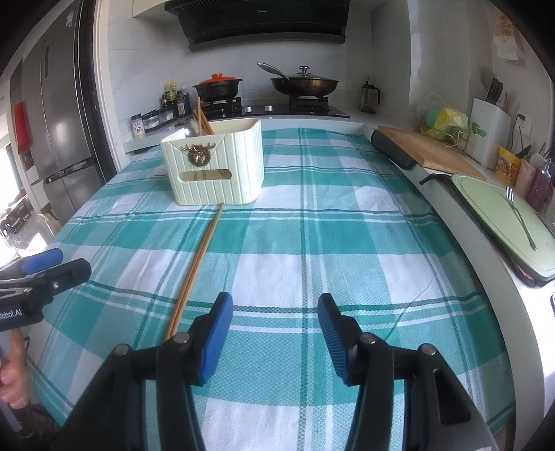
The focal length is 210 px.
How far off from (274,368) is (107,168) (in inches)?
41.85

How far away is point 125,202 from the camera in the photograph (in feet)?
1.298

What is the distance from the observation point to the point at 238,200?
344mm

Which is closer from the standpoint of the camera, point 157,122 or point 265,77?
point 157,122

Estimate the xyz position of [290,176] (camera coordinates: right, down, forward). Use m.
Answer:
(0.033, -0.129, 0.419)

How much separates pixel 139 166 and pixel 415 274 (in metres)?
0.779

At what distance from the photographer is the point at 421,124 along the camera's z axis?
61.4cm

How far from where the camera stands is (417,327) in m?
0.171

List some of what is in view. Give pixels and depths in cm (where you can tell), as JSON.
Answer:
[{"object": "cream utensil holder", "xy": [215, 167], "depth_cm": 30.5}, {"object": "fork", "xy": [520, 215]}, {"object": "fridge", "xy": [59, 132]}, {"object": "wooden cutting board", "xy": [430, 149], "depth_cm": 38.3}]

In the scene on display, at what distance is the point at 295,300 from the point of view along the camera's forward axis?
21.3 cm

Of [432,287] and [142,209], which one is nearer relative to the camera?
[432,287]

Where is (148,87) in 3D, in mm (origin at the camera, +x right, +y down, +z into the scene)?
(-683, -830, 783)

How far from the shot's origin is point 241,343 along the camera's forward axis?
0.587 feet

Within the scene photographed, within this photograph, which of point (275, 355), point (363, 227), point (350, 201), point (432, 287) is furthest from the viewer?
point (350, 201)

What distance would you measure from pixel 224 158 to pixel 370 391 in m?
0.315

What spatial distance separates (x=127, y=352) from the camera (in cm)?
6.0

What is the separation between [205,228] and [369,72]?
1318mm

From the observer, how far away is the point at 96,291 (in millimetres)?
216
